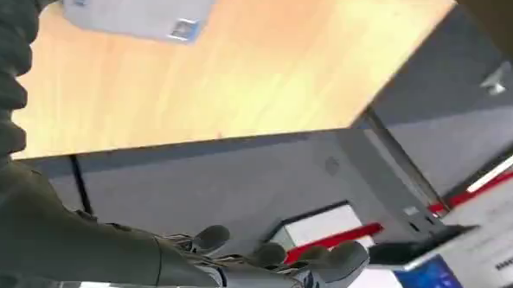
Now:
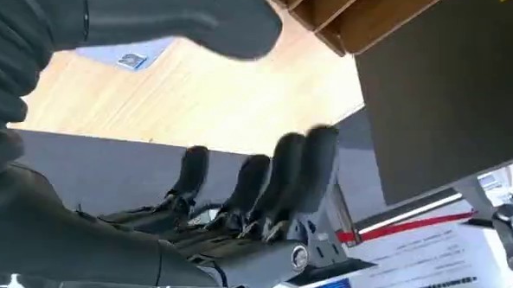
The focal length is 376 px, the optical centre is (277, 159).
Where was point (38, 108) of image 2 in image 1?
[107, 119]
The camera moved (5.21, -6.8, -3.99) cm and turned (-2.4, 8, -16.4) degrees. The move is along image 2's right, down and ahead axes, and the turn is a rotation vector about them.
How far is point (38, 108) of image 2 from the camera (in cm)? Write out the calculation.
Match in image 1: (107, 119)
Lens distortion: small
Corrected for the turn = (107, 119) rotated by (2.4, -8, 16.4) degrees = (61, 41)
Shift in y = 41 - 108 = -67 px
Pixels from centre = 41 - 159 = -118 px
Depth = (focal length × move down - pixels from centre × move ahead) / shift = (376 × (-6.8) - (-118) × (-3.99)) / (-67) = (-2556.8 - 470.82) / (-67) = -3027.62 / (-67) = 45.2 cm
